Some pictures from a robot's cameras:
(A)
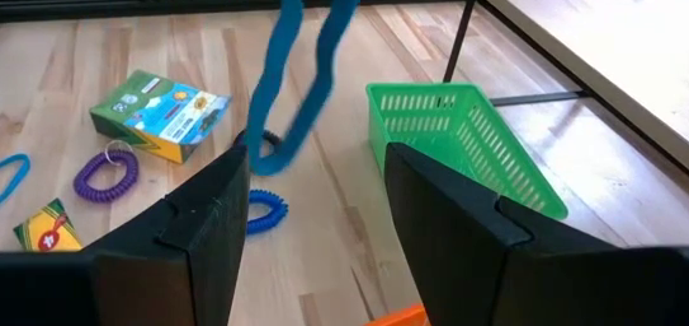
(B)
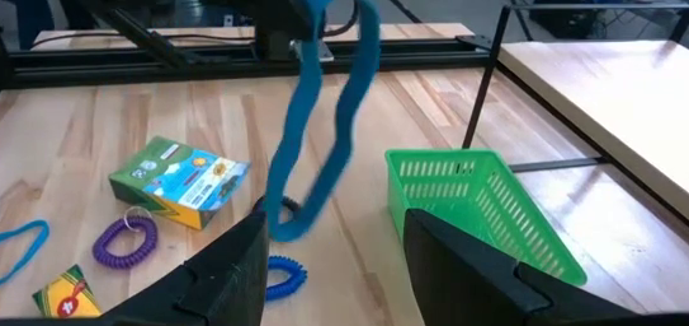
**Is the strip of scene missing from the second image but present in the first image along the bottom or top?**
bottom

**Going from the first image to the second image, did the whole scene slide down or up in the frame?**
down

